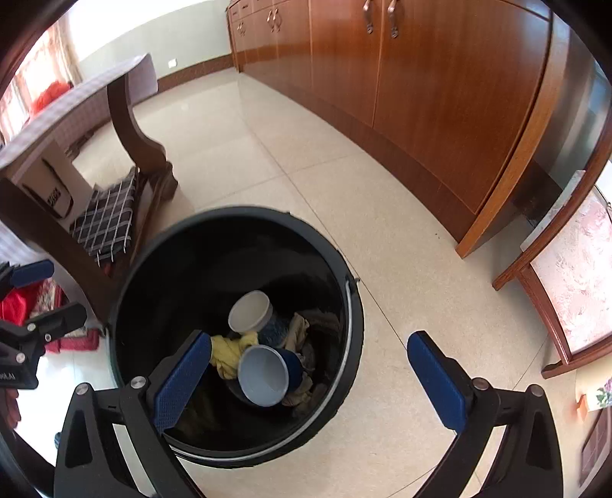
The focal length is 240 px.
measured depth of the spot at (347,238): 0.513 m
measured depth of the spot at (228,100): 1.085 m
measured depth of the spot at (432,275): 0.456 m
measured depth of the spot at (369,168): 0.646 m
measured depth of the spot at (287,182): 0.619 m
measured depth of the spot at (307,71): 0.705 m
